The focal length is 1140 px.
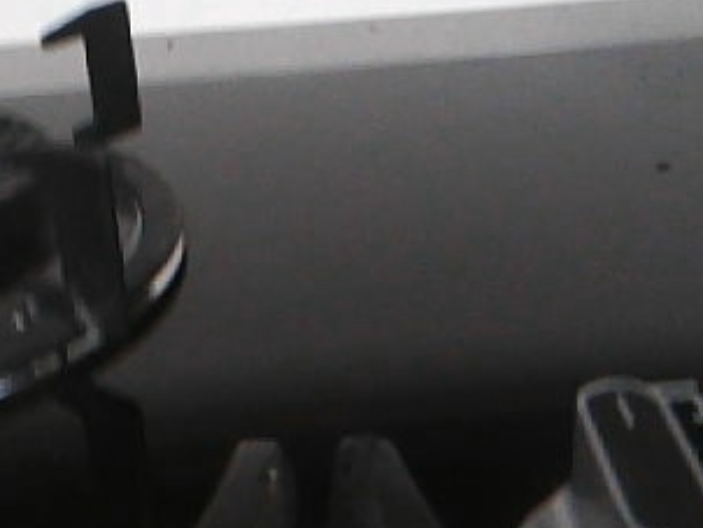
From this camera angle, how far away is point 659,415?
199 millimetres

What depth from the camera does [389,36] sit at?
0.560 metres

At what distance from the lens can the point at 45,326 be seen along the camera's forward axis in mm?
305

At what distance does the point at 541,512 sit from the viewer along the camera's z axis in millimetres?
210

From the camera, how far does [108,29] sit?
1.304 feet

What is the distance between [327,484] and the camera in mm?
253
